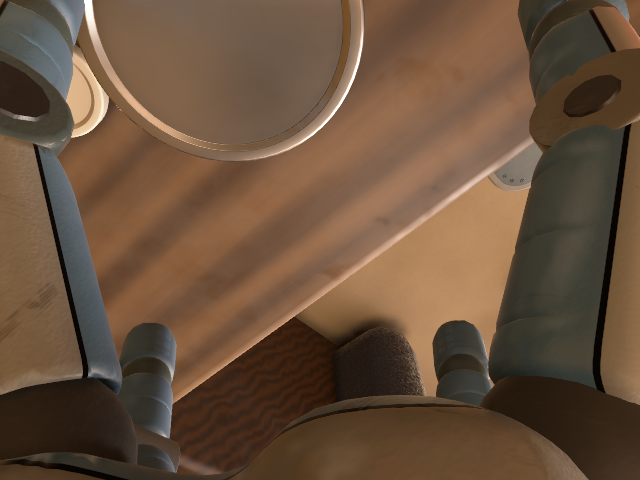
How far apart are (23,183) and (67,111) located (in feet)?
0.07

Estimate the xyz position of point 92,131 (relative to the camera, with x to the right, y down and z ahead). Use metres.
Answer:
(-0.142, -0.068, 0.278)

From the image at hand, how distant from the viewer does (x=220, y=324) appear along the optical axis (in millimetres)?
386

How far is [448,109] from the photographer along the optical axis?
27.8 centimetres

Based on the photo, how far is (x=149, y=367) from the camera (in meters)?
0.17

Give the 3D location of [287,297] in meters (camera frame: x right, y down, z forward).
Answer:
(-0.027, 0.047, 0.370)

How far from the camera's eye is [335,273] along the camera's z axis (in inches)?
14.00

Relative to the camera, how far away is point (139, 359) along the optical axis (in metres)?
0.17

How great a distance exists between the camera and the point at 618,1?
97 mm

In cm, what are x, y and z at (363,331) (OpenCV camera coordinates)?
(15.1, 31.8, 155.5)

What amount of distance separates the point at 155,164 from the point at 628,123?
0.28m

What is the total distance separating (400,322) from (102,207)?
1.33m

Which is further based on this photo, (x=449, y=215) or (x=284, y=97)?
(x=449, y=215)

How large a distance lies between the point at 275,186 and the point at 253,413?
91.8 centimetres

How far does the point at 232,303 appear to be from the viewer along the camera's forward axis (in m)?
0.37

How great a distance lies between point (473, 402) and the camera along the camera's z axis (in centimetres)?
14.9

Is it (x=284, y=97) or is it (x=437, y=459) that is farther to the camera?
(x=284, y=97)

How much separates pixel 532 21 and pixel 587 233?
7.0 cm

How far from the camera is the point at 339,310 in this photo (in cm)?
148.9

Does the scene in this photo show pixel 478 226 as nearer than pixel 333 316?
Yes

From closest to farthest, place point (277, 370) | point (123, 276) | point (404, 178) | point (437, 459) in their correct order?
1. point (437, 459)
2. point (404, 178)
3. point (123, 276)
4. point (277, 370)

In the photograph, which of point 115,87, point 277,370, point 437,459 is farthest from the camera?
point 277,370

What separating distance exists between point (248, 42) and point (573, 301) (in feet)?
0.43
